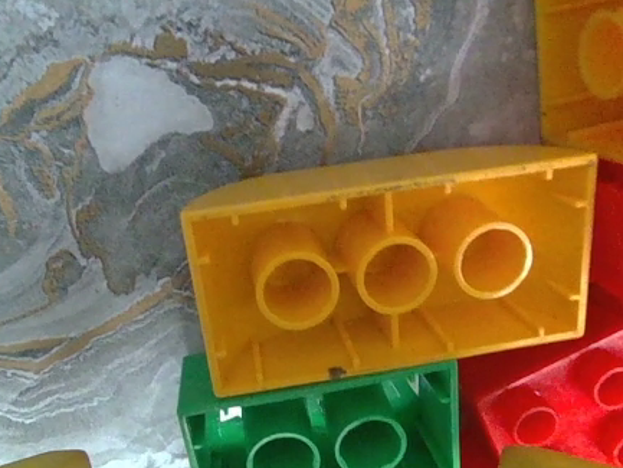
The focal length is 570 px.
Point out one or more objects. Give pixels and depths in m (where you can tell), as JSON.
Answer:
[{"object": "upside-down yellow lego", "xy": [393, 268], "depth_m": 0.095}, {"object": "upside-down green lego", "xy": [321, 455]}]

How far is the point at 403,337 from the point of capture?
0.320 ft

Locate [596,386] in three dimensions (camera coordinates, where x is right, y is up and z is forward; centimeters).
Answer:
(5.2, -2.8, 10.2)

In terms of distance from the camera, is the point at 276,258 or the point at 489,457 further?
the point at 489,457

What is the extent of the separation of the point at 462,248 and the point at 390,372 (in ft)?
0.077

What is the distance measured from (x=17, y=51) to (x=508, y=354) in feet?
0.338

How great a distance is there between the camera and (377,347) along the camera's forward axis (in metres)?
0.096

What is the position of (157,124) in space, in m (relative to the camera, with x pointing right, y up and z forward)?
(-0.027, 0.019, 0.099)

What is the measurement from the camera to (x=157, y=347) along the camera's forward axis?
111 millimetres

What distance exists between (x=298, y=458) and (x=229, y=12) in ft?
0.261

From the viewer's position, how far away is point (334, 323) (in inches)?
3.92

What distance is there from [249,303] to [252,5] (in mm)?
50

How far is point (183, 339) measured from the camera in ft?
0.367

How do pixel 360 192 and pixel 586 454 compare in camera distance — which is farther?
pixel 586 454

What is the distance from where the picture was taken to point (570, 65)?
10.0 cm

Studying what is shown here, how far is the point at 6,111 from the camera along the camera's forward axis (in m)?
0.095

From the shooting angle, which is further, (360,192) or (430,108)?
(430,108)

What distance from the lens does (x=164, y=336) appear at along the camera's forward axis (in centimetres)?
11.1
